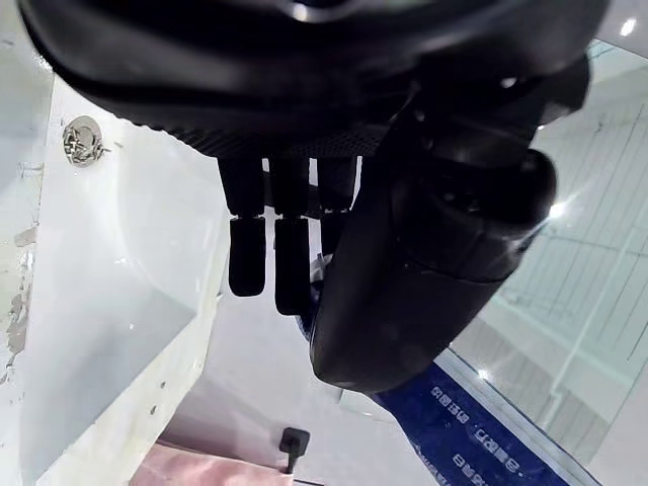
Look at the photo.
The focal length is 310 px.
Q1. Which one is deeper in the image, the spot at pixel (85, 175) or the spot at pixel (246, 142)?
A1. The spot at pixel (85, 175).

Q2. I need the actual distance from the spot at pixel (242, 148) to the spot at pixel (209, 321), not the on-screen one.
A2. Roughly 55.2 centimetres.

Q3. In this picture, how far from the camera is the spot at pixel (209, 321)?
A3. Roughly 56.3 centimetres.

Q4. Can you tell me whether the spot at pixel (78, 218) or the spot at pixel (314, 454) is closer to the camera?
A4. The spot at pixel (78, 218).

